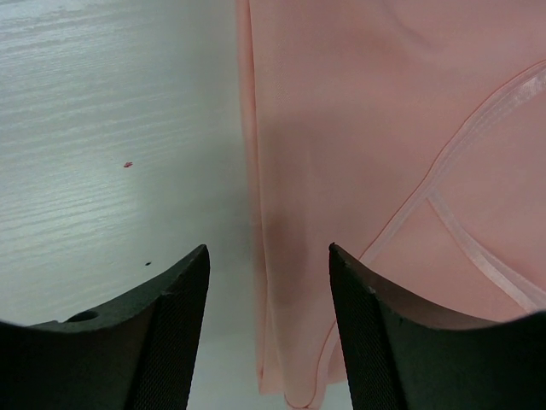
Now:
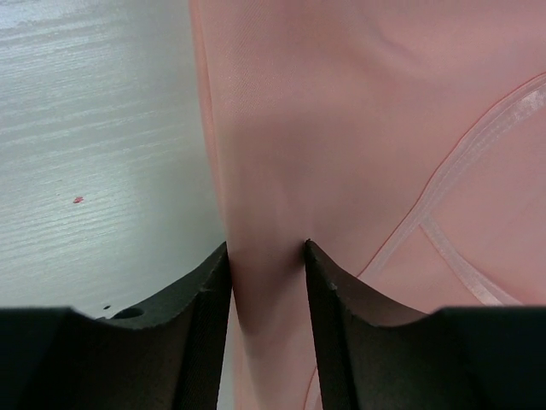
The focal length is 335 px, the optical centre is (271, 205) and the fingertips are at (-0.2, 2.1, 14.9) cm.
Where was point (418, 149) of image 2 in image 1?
[427, 128]
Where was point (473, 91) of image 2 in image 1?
[478, 76]
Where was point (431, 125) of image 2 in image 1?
[440, 108]
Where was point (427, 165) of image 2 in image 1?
[435, 145]
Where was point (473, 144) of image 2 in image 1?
[476, 126]
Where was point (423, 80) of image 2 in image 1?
[435, 66]
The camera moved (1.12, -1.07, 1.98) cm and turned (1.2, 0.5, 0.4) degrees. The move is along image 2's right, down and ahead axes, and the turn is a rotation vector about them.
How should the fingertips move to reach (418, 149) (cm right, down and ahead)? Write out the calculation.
In image 1: (427, 128)
Lens distortion: small
Without the rotation = (427, 128) rotated by (-1.2, -0.5, -0.4) degrees = (422, 135)
Disparity in y = 135 − 149 = -14 px
Pixels from centre = 135 − 205 = -70 px
Depth = (focal length × move down − pixels from centre × move ahead) ÷ disparity = (335 × (-1.07) − (-70) × 1.98) ÷ (-14) = (-358.45 − (-138.6)) ÷ (-14) = -219.85 ÷ (-14) = 15.7 cm
Right of the camera = (x − centre x) × depth ÷ focal length = (418 − 271) × 15.7 ÷ 335 = 6.9 cm
Down from the camera = (y − centre y) × depth ÷ focal length = (149 − 205) × 15.7 ÷ 335 = -2.6 cm
From the fingertips = (right, down, depth) − fingertips = (6.9, -2.6, 15.7) − (-0.2, 2.1, 14.9) = (7.1, -4.7, 0.8) cm
Between the fingers? no
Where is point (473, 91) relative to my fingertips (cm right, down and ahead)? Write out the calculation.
In image 1: (478, 76)
Lens distortion: small
Without the rotation = (478, 76) rotated by (-1.2, -0.5, -0.4) degrees = (472, 83)
Disparity in y = 83 − 91 = -8 px, too small to triangulate
Depth ≈ 15.8 cm
Right of the camera ≈ 9.7 cm
Down from the camera ≈ -5.5 cm
From the fingertips = (right, down, depth) − fingertips = (9.7, -5.5, 15.8) − (-0.2, 2.1, 14.9) = (9.9, -7.6, 0.9) cm
Between the fingers? no
